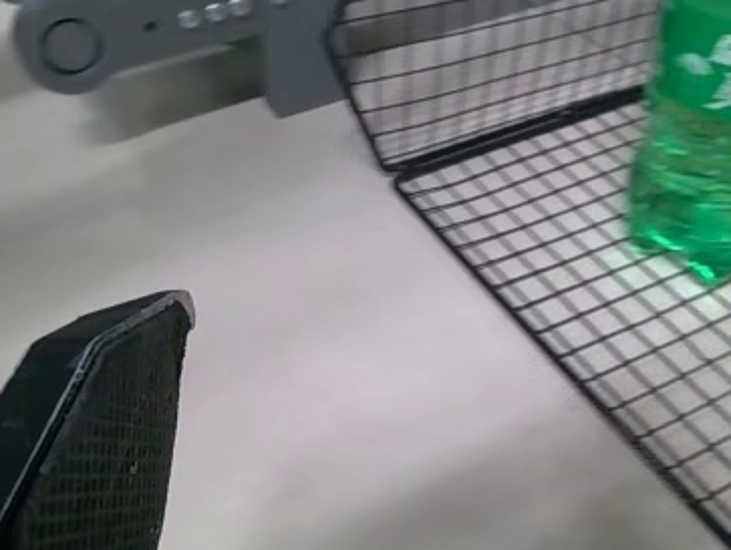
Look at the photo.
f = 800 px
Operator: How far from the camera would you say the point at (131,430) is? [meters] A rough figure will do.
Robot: 0.08 meters.
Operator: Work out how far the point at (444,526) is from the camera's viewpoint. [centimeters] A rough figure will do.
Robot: 21 centimeters.
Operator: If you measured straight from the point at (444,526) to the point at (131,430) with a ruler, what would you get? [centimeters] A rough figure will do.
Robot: 14 centimeters.
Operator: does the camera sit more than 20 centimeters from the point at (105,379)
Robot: No.
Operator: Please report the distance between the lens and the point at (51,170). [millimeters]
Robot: 338 millimeters.
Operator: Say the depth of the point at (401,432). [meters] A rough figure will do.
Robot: 0.23 meters.
